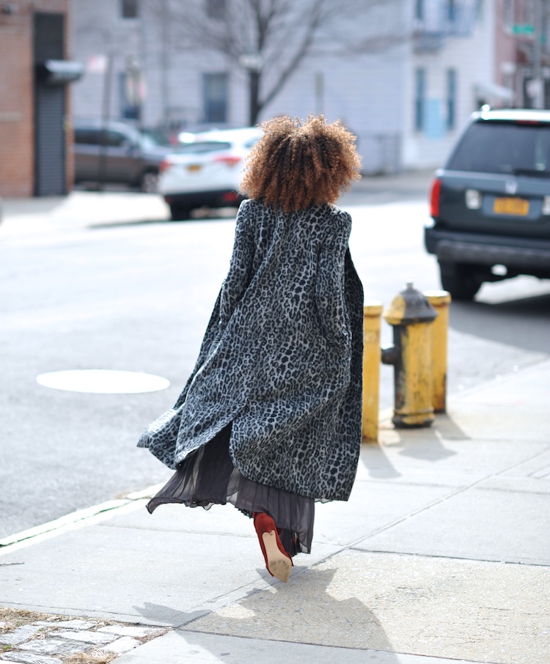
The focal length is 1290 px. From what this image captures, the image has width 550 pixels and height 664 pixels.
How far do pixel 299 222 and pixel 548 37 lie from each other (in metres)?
48.5

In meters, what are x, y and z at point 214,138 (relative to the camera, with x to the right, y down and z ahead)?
(-1.12, -3.59, 23.81)

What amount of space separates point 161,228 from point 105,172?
31.6ft

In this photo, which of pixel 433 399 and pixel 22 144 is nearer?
pixel 433 399

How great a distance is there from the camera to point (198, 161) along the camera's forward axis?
76.5 feet

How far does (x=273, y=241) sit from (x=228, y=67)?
123 feet

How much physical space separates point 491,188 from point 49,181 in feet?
59.3

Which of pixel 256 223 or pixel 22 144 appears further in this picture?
pixel 22 144

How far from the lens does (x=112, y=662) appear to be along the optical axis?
151 inches

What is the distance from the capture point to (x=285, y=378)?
4.57m

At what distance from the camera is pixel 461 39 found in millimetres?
43531

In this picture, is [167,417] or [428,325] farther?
[428,325]

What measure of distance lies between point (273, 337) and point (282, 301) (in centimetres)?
13

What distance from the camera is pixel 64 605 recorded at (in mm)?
4391

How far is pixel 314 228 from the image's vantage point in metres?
4.62

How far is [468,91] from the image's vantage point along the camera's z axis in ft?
148

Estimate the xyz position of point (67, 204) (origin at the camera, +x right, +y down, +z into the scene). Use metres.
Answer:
(-4.33, -2.67, 26.78)

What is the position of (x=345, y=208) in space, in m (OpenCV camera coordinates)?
(1.38, -2.41, 25.05)

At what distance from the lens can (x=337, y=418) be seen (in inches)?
187

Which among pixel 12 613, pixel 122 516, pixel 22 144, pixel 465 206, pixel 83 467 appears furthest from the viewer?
pixel 22 144

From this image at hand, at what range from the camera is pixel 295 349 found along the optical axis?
181 inches

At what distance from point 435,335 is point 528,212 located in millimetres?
4532

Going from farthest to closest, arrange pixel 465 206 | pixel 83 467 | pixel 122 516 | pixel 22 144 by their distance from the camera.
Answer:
1. pixel 22 144
2. pixel 465 206
3. pixel 83 467
4. pixel 122 516
